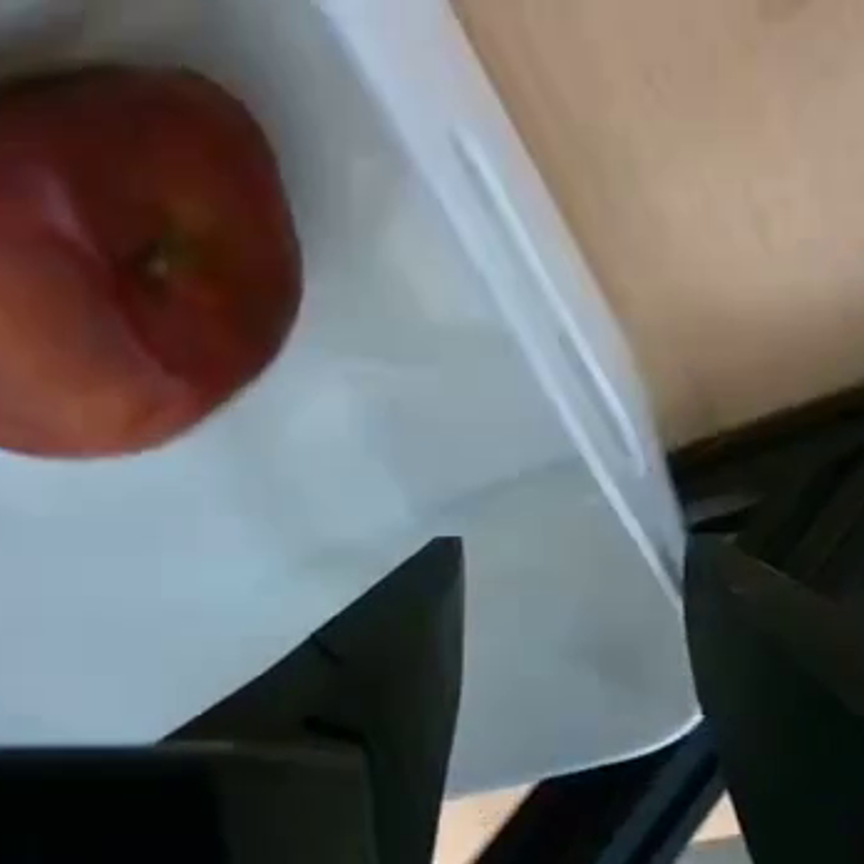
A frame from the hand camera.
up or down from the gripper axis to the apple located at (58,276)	up
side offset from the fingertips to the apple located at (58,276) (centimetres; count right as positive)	-8.2
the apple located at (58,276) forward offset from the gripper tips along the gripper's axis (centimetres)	2.9
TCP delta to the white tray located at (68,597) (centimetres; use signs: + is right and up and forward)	(-14.6, -7.1, 11.2)
